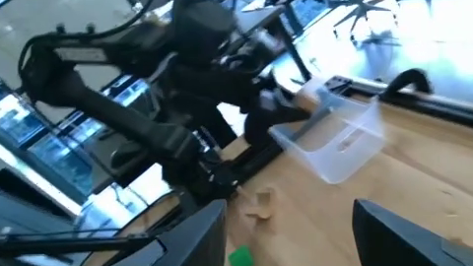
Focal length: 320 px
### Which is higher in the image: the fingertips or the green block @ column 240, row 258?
The fingertips.

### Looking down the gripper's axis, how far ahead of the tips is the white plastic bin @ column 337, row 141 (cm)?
34.7 cm.

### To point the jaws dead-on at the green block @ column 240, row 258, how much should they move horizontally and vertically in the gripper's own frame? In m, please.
Left by 0.044 m, down by 0.255 m.

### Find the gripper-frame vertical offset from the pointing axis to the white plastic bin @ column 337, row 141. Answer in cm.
Down by 8.5 cm.

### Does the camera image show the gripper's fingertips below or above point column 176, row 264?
Above.

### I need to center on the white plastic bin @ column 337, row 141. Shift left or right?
Right.

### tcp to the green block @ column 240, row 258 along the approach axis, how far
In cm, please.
30.1 cm.

